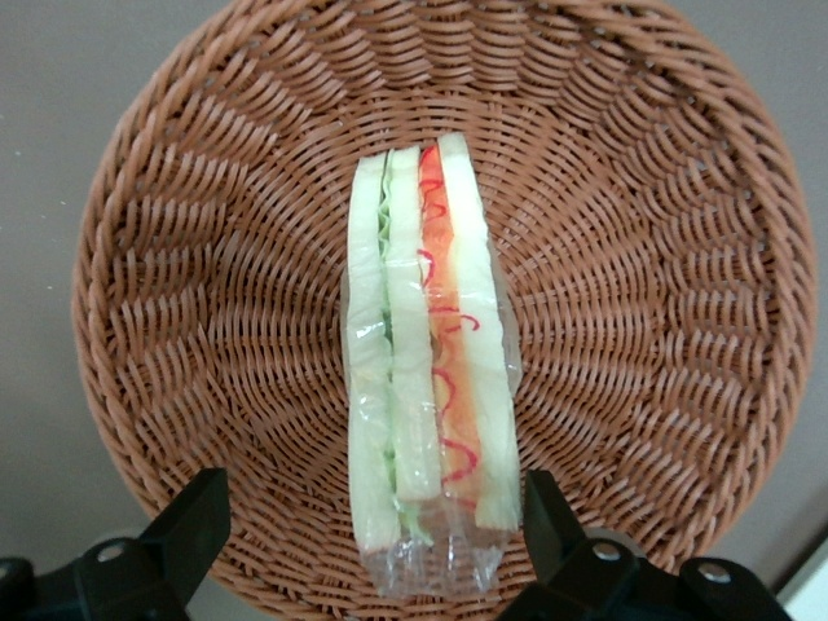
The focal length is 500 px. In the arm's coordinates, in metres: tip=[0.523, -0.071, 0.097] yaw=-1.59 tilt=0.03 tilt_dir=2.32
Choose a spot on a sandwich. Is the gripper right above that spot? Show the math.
Sandwich: at (426, 375)
Spot straight below the gripper: (380, 477)
Error right in the picture ≈ 0.015 m
Error up in the picture ≈ 0.036 m
Picture right, in the arm's axes = (cos(yaw), sin(yaw)) = (cos(-1.59), sin(-1.59)) = (-0.019, -1.000)
Picture up, in the arm's axes = (-sin(yaw), cos(yaw)) = (1.000, -0.019)
Move = error right · picture right + error up · picture up = 0.015 · (-0.019, -1.000) + 0.036 · (1.000, -0.019) = (0.036, -0.016) m
New position = tip + move = (0.523, -0.071) + (0.036, -0.016) = (0.559, -0.087) m
Distance to move = √(0.036² + (-0.016)²) = 0.039 m
Lined up (within 0.02 m)? 0.039 ≥ 0.02, so no
